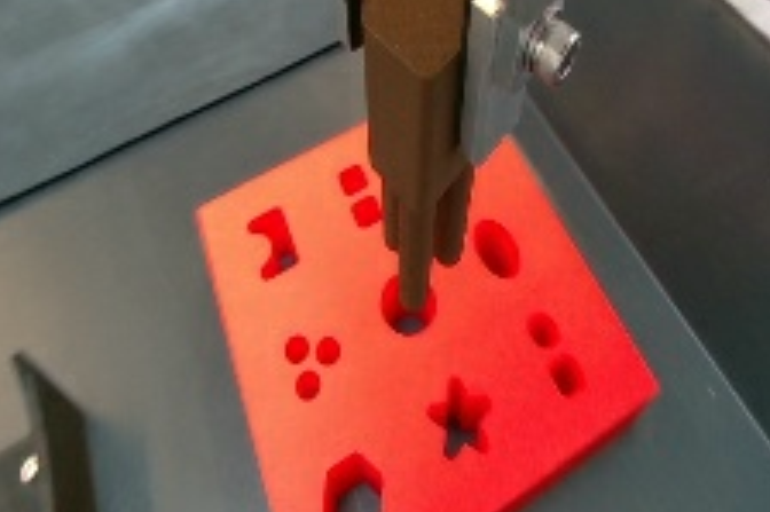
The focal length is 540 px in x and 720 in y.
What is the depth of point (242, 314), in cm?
35.1
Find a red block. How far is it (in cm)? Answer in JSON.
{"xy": [517, 365], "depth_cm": 33.1}
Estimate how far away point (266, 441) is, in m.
0.313
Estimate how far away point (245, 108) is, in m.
0.503
